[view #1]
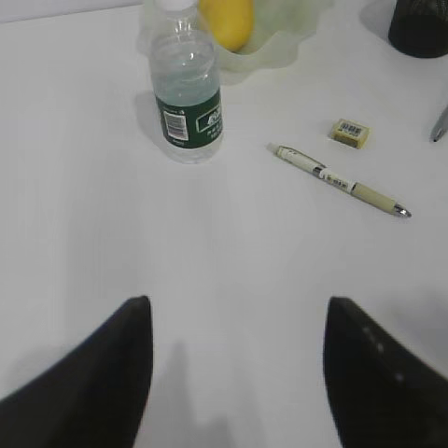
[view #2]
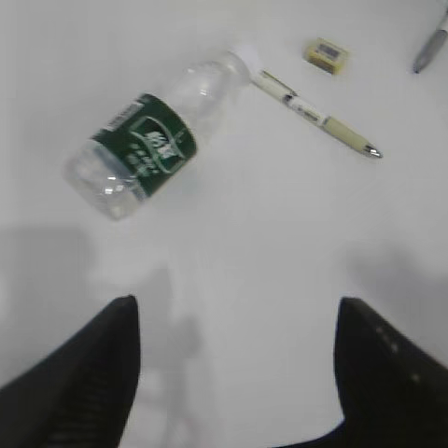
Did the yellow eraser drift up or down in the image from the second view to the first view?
down
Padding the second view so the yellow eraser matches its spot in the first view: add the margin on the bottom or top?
top
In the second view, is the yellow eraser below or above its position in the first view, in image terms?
above
